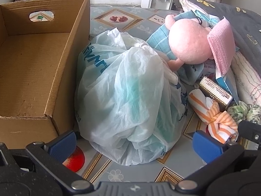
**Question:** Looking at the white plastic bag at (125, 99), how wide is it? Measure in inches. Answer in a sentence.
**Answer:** To fit around the white plastic bag at (125, 99), the fingers should spread 8.1 inches.

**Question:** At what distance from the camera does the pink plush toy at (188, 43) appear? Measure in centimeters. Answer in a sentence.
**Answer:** From where the picture was taken, the pink plush toy at (188, 43) is about 32.0 centimeters away.

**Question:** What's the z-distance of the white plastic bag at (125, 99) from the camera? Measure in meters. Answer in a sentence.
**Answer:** Measured from the camera, the white plastic bag at (125, 99) is 0.232 meters away.

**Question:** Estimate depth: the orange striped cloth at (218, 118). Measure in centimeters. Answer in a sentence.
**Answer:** The orange striped cloth at (218, 118) lies at roughly 29.5 centimeters from the camera.

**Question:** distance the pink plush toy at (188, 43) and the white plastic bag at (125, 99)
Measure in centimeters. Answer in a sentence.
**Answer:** A string stretched from the pink plush toy at (188, 43) to the white plastic bag at (125, 99) would measure 17.2 centimeters.

